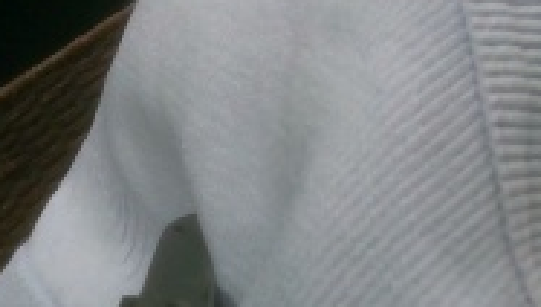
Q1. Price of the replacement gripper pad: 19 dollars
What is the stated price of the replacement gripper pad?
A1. 19 dollars

Q2. Which is closer: the spot at pixel <120, 207>, the spot at pixel <235, 105>?
A2. the spot at pixel <235, 105>

Q3. does the spot at pixel <154, 39> sit further than 30 centimetres away from the lens
(yes/no)
A3. no

Q4. How far off is the ribbed cloth at <360, 230> from the spot at pixel <235, 105> (centimetres)? Round it. Don't use digits.
A4. three centimetres

Q5. What's the camera depth reading for the spot at pixel <519, 97> (centimetres)? Round it. Don't use digits.
A5. six centimetres

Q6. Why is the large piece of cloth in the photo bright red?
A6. The cloth is not bright red; it is a pale whitish grey.

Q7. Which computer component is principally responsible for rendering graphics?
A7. The graphics processing unit (GPU)

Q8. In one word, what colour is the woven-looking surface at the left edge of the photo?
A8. Brown

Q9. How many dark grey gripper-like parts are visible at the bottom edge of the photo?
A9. Only one

